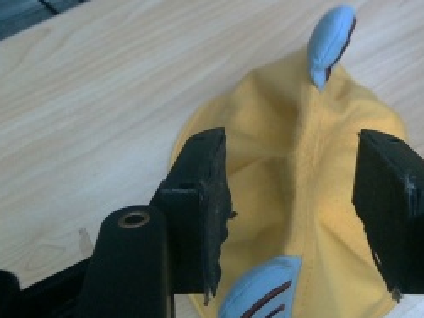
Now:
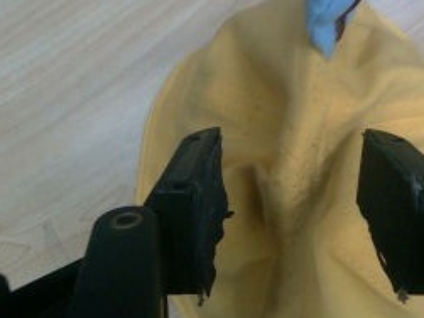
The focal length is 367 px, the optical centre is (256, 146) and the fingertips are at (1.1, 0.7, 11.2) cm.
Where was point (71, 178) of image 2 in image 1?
[106, 192]
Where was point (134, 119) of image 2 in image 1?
[162, 147]
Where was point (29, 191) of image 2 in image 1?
[69, 202]
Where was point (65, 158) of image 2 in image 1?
[102, 176]
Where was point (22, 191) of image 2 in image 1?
[64, 202]
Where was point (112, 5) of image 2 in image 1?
[150, 62]
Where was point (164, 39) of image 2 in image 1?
[189, 88]
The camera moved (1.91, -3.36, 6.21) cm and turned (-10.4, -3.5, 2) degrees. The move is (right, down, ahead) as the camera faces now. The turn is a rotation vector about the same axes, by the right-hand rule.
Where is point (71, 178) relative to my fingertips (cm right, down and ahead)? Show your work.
In image 1: (106, 192)
Lens distortion: small
With the camera's turn undone = (106, 192) rotated by (10.4, 3.5, -2) degrees = (133, 130)
Disparity in x = 133 − 71 = 62 px
Pixels from centre = 133 − 256 = -123 px
Depth = (focal length × move right − pixels from centre × move ahead) ÷ disparity = (367 × 1.91 − (-123) × 6.21) ÷ 62 = (700.97 − (-763.83)) ÷ 62 = 1464.8 ÷ 62 = 23.6 cm
Right of the camera = (x − centre x) × depth ÷ focal length = (71 − 256) × 23.6 ÷ 367 = -11.9 cm
Down from the camera = (y − centre y) × depth ÷ focal length = (178 − 146) × 23.6 ÷ 367 = 2.1 cm
Offset = (right, down, depth) − fingertips = (-11.9, 2.1, 23.6) − (1.1, 0.7, 11.2) = (-13.0, 1.4, 12.4) cm
Between the fingers? no
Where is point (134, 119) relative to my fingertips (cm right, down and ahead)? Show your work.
In image 1: (162, 147)
Lens distortion: small
With the camera's turn undone = (162, 147) rotated by (10.4, 3.5, -2) degrees = (183, 83)
Disparity in x = 183 − 134 = 49 px
Pixels from centre = 183 − 256 = -73 px
Depth = (focal length × move right − pixels from centre × move ahead) ÷ disparity = (367 × 1.91 − (-73) × 6.21) ÷ 49 = (700.97 − (-453.33)) ÷ 49 = 1154.3 ÷ 49 = 23.6 cm
Right of the camera = (x − centre x) × depth ÷ focal length = (134 − 256) × 23.6 ÷ 367 = -7.8 cm
Down from the camera = (y − centre y) × depth ÷ focal length = (119 − 146) × 23.6 ÷ 367 = -1.7 cm
Offset = (right, down, depth) − fingertips = (-7.8, -1.7, 23.6) − (1.1, 0.7, 11.2) = (-8.9, -2.4, 12.4) cm
Between the fingers? no
